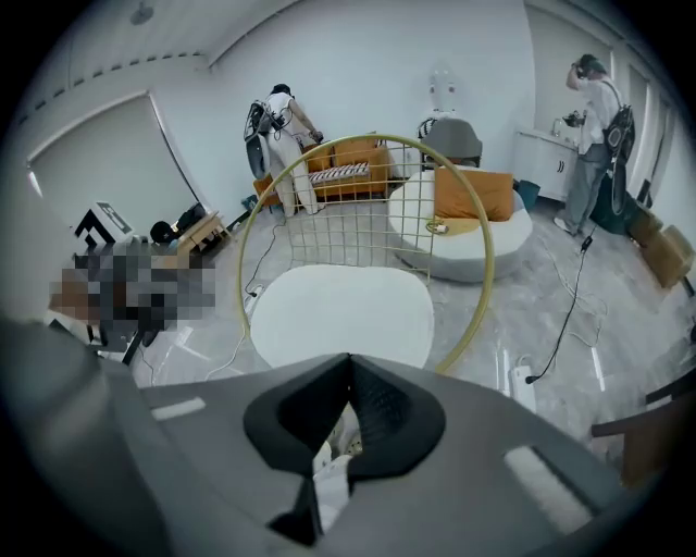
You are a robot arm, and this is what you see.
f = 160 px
> The point at (x=325, y=257) and the point at (x=225, y=262): distance (inches)? No need to be exact. Format: JSON
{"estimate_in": 51}
> How far does the point at (x=437, y=263) sit from the point at (x=219, y=348) (inches)? No need to be exact. Format: JSON
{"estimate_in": 57}
> Locate a round white seat and estimate the distance from the camera (inches). Format: JSON
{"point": [479, 234], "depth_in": 30}
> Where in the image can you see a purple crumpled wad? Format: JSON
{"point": null}
> Find an orange pillow and give the pixel. Format: JSON
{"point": [496, 198]}
